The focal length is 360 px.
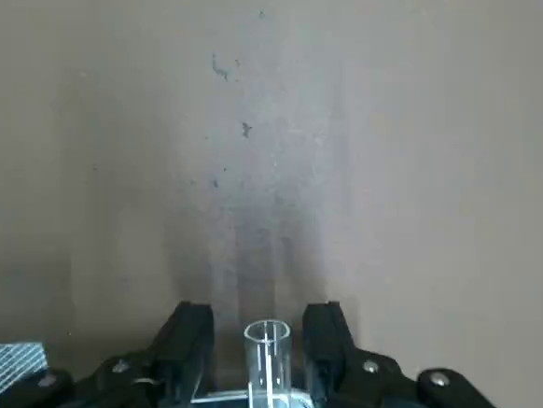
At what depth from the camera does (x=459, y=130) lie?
0.619 ft

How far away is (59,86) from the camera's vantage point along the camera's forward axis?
18.5 centimetres

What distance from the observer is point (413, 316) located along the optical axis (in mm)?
183

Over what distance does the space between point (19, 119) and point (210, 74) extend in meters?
0.098

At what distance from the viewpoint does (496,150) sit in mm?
189

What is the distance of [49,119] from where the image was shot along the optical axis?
0.604ft

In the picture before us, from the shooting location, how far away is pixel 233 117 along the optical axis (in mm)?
186

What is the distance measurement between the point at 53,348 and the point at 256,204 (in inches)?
4.79

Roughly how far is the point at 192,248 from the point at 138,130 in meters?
0.066

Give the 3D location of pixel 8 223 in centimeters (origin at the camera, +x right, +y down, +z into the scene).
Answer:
(-13.0, 1.0, 18.1)

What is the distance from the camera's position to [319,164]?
0.610 feet

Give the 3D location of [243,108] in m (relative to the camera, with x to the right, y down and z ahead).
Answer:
(-0.015, -0.049, 0.187)

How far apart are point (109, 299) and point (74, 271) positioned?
0.022m

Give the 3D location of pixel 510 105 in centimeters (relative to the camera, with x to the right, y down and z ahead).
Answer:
(13.0, -5.3, 19.0)

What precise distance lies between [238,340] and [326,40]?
0.161m

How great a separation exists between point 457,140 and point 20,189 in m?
0.225

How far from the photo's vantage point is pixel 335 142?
18.7 cm

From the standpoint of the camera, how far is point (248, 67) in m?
0.188
